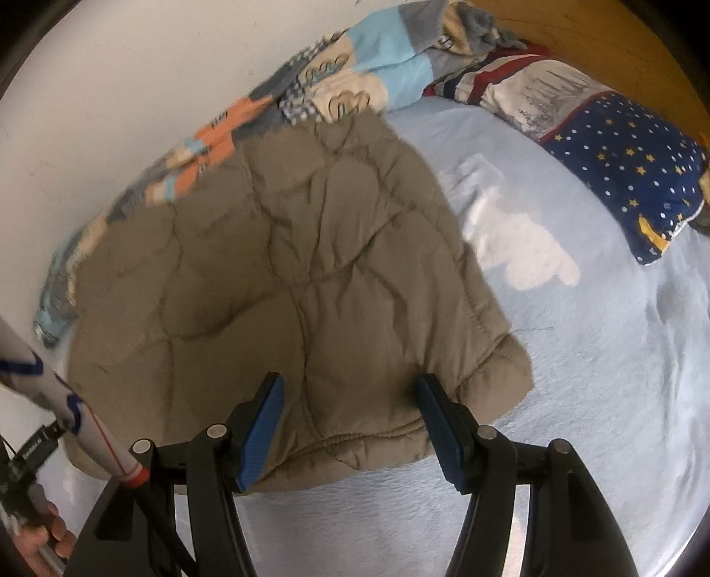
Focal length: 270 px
* **camera-nearest of the spot at pixel (457, 247) and the padded jacket located at (284, 266):** The spot at pixel (457, 247)
* **the bed located at (577, 399) distance from lens:** 13.7 cm
* **3D distance between the padded jacket located at (284, 266) and the spot at pixel (457, 247):** 10.6 cm
* **the spot at pixel (215, 448)/the spot at pixel (556, 418) farther from lens:** The spot at pixel (556, 418)
* **the spot at pixel (395, 473) compared to the spot at pixel (148, 260), nearer:** The spot at pixel (395, 473)
* **proximity winner the spot at pixel (167, 259) vs the spot at pixel (204, 440):** The spot at pixel (204, 440)
* **distance the spot at pixel (215, 448) to the bed located at (577, 399):** 21.5 cm
* **Euclidean the spot at pixel (556, 418)–the spot at pixel (204, 440):** 20.3 cm
